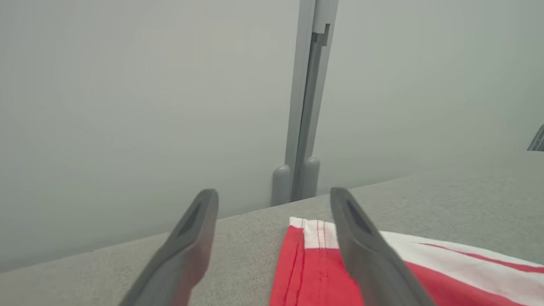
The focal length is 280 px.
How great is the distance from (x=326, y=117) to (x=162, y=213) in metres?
0.368

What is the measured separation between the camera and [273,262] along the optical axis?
219mm

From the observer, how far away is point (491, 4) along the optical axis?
0.607 metres

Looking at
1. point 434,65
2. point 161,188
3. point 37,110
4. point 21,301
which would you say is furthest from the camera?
point 434,65

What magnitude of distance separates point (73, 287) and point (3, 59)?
0.981ft

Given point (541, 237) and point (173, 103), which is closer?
point (541, 237)

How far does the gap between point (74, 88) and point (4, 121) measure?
0.095 metres

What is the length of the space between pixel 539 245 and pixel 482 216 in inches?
1.99

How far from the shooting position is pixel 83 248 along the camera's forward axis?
0.481 meters

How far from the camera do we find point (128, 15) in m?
0.367

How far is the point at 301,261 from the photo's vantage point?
0.211 metres

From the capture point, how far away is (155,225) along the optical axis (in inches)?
20.64

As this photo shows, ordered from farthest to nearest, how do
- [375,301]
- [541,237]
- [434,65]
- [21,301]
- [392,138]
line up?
[392,138]
[434,65]
[541,237]
[21,301]
[375,301]

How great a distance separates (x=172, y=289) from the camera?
6.6cm

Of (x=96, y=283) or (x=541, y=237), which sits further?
(x=541, y=237)

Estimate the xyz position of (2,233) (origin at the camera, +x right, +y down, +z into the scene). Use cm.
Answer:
(-40.8, 12.1, 41.6)

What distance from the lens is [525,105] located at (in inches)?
33.50

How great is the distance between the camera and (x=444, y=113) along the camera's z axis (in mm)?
718

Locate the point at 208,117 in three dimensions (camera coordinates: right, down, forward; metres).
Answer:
(-0.103, -0.057, 0.472)

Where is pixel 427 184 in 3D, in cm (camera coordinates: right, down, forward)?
(19.5, 3.9, 34.8)

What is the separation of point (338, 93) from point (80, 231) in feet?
1.726

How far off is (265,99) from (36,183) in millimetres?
368
